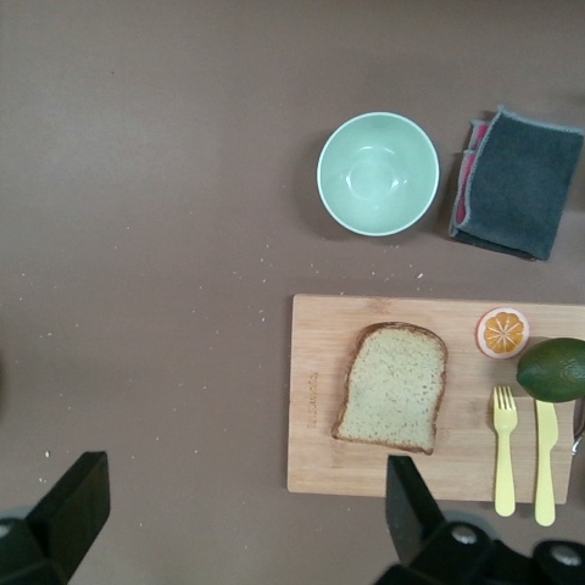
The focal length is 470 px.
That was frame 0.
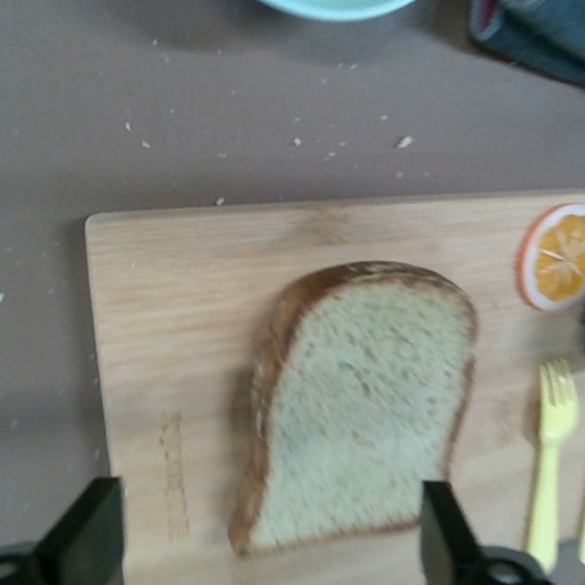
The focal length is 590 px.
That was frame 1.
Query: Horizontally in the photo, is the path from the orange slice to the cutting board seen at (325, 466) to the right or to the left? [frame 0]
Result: left
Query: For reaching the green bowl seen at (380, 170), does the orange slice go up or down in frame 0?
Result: up
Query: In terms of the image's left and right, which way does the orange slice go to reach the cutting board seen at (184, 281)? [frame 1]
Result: left
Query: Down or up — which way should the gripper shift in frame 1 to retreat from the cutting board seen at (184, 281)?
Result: down
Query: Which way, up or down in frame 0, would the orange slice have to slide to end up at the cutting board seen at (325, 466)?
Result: down
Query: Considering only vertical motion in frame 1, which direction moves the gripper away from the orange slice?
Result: down
